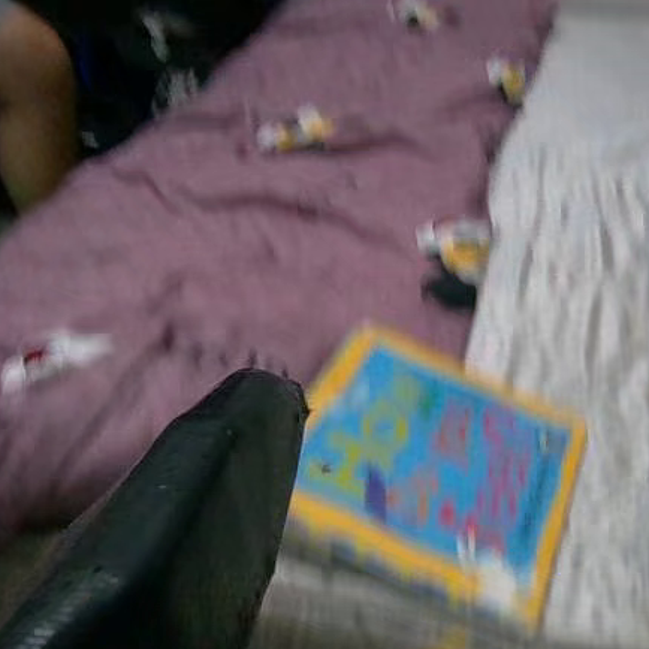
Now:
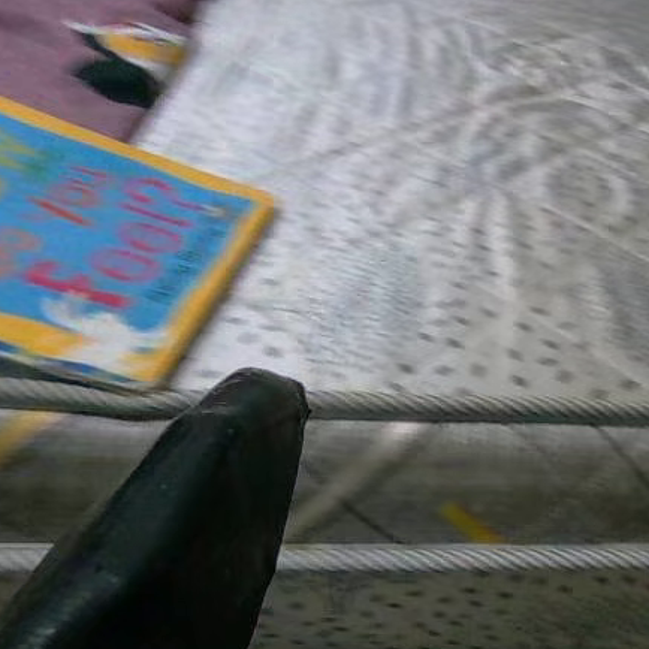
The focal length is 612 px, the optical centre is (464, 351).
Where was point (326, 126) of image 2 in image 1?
[613, 329]
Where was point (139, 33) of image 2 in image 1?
[462, 240]
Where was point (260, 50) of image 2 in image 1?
[544, 229]
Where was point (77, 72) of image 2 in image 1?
[427, 285]
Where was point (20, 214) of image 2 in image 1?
[426, 457]
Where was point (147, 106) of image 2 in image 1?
[472, 312]
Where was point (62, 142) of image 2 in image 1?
[437, 377]
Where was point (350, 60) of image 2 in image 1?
[622, 241]
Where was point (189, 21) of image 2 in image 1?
[485, 201]
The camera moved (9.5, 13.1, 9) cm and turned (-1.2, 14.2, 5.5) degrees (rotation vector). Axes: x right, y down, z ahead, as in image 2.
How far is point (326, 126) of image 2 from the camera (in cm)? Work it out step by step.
Match in image 1: (613, 329)
Lens distortion: small
With the camera's turn undone = (613, 329) rotated by (1.2, -14.2, -5.5) degrees = (455, 310)
Disparity in y = 310 − 126 = 184 px
Pixels from centre = 310 − 351 = -41 px
Depth = (focal length × move down − pixels from centre × move ahead) / disparity = (612 × 13.1 − (-41) × 9) / 184 = (8017.2 − (-369)) / 184 = 8386.2 / 184 = 45.6 cm
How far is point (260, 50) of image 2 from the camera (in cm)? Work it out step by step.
Match in image 1: (544, 229)
Lens distortion: small
With the camera's turn undone = (544, 229) rotated by (1.2, -14.2, -5.5) degrees = (379, 216)
Disparity in y = 216 − 50 = 166 px
Pixels from centre = 216 − 351 = -135 px
Depth = (focal length × move down − pixels from centre × move ahead) / disparity = (612 × 13.1 − (-135) × 9) / 166 = (8017.2 − (-1215)) / 166 = 9232.2 / 166 = 55.6 cm
